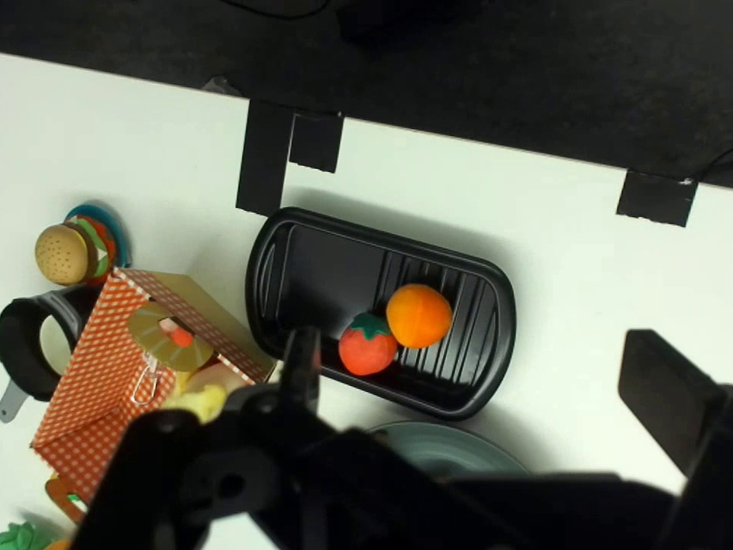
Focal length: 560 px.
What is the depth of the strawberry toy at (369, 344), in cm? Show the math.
Physical size: about 5.5 cm
Endpoints: (349, 370), (386, 322)
Apparent size = sqrt((386 - 349)^2 + (370 - 322)^2) = 61 px
Depth = focal length * physical size / apparent size = 560 * 5.5 / 61 = 50.5 cm
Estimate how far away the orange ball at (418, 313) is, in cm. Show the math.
Physical size: about 5.6 cm
Endpoints: (404, 285), (433, 344)
Apparent size = sqrt((433 - 404)^2 + (344 - 285)^2) = 66 px
Depth = focal length * physical size / apparent size = 560 * 5.6 / 66 = 47.5 cm
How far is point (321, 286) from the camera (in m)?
0.548
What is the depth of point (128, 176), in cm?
60.4
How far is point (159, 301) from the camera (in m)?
0.504
